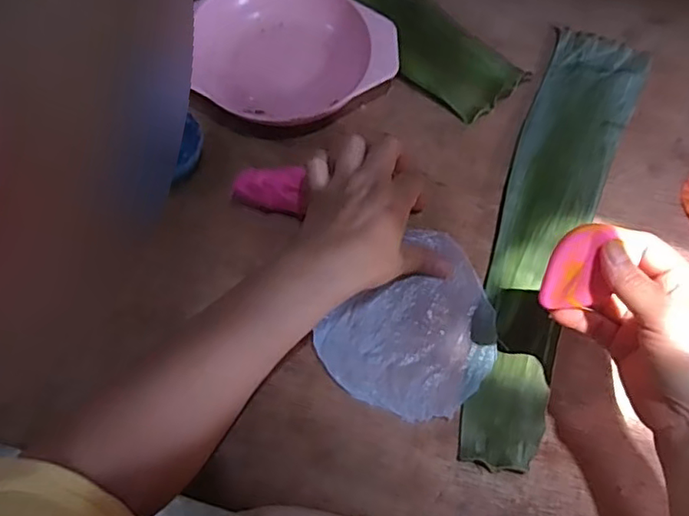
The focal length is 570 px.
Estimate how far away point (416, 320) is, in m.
0.420
